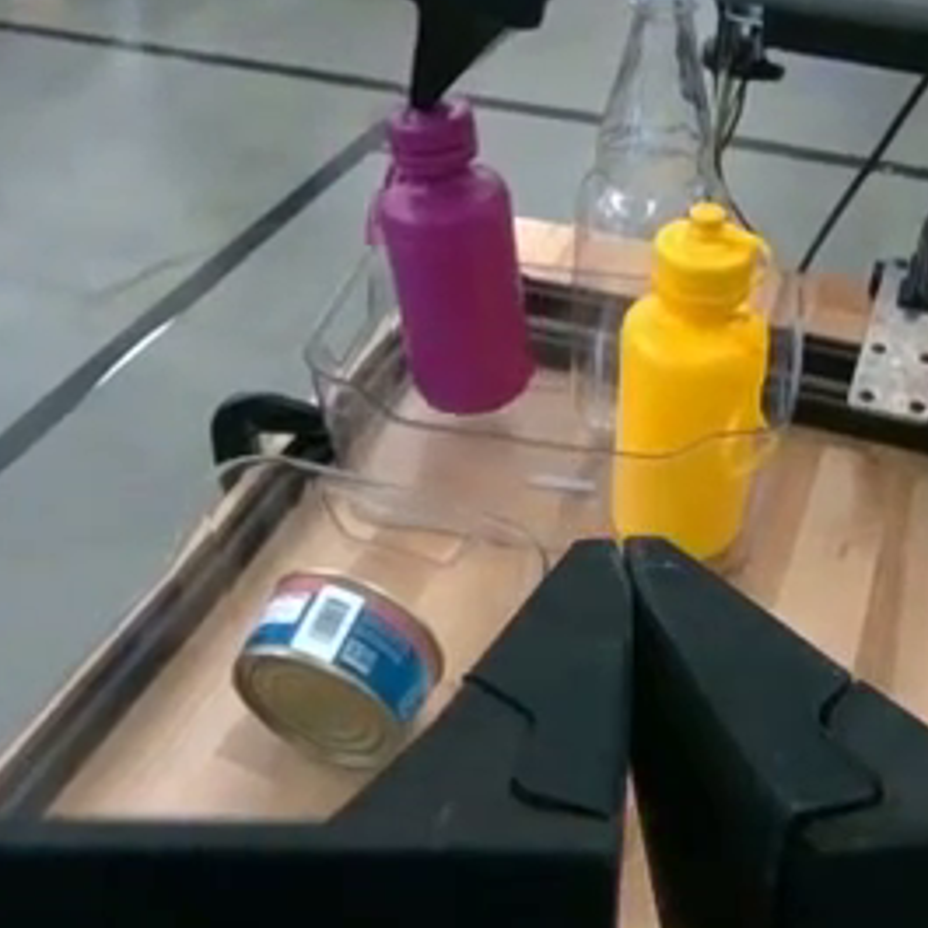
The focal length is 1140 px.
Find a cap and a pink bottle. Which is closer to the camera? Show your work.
Cap: at (702, 250), depth ≈ 51.8 cm
Pink bottle: at (446, 197), depth ≈ 59.0 cm
Depths: 51.8 < 59.0
Answer: cap
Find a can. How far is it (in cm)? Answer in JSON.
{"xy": [337, 670], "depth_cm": 45.8}
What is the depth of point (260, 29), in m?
3.71
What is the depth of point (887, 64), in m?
0.95
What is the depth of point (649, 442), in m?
0.57
